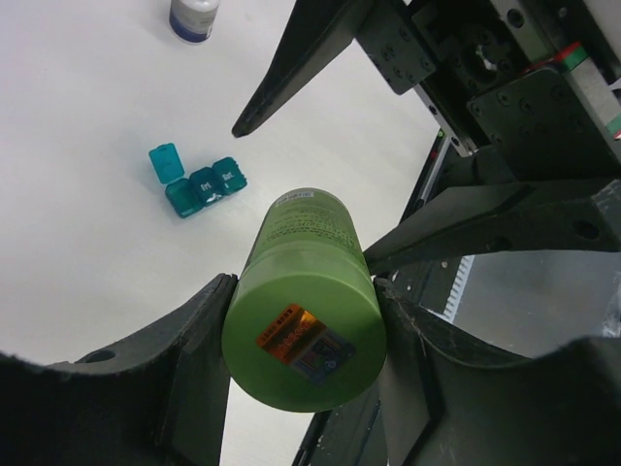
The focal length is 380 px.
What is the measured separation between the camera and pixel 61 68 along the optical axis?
39.9 cm

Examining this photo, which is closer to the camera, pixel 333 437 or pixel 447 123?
pixel 447 123

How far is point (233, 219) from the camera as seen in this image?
0.449 m

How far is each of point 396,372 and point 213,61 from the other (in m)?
0.473

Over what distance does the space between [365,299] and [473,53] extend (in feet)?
0.357

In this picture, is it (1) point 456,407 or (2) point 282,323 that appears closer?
(1) point 456,407

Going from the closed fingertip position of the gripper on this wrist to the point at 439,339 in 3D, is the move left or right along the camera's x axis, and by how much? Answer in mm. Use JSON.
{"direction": "right", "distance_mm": 31}

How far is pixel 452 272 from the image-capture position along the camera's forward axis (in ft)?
1.882

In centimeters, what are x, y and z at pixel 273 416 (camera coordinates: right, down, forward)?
(-4.3, 20.6, 42.9)

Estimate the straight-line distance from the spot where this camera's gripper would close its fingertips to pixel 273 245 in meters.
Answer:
0.028

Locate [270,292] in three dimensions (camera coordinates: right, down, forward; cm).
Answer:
(-1.1, 1.6, 10.6)

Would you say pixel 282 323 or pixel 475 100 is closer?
pixel 282 323

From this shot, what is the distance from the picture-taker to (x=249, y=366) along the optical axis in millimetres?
115

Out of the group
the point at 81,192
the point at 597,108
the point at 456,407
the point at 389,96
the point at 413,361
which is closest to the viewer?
the point at 456,407

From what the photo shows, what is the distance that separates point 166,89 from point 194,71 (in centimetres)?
4.4

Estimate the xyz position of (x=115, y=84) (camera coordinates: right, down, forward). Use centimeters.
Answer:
(-21.7, -16.7, 41.9)

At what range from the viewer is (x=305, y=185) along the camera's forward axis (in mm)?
498

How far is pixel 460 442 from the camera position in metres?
0.066

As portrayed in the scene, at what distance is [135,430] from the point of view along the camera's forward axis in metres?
0.063

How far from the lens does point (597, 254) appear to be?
0.745m

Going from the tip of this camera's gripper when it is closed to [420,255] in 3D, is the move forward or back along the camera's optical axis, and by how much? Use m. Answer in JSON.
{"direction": "forward", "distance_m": 0.023}

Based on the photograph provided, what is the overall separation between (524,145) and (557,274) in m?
0.664

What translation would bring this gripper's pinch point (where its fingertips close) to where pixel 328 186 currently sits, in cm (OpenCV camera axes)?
(2.6, -8.3, 36.4)

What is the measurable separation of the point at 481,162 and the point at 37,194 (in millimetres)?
478

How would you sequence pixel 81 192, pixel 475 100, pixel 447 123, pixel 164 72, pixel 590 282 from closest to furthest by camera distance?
pixel 475 100
pixel 447 123
pixel 81 192
pixel 164 72
pixel 590 282

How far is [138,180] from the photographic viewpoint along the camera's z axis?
0.412m

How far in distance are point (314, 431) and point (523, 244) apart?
38.8 centimetres
